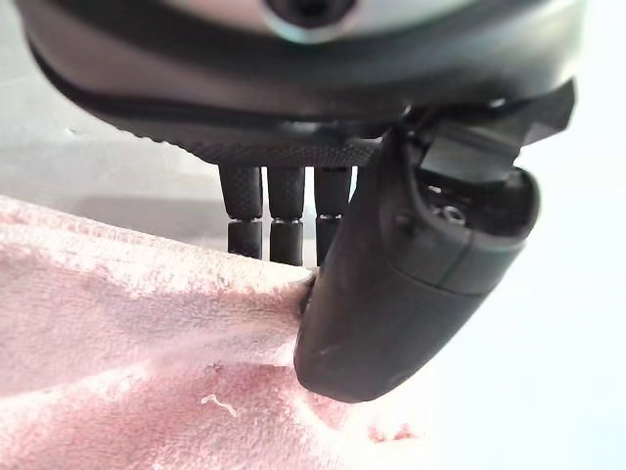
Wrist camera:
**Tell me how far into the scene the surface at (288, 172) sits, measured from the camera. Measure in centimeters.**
The depth is 13.3 centimeters.

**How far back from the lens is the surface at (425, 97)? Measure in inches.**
1.8 inches.

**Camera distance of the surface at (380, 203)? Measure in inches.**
2.1 inches from the camera.

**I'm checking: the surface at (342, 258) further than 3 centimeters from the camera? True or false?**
true

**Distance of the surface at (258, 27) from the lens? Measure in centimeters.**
It's about 4.0 centimeters away.

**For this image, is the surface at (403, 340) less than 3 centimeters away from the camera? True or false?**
false

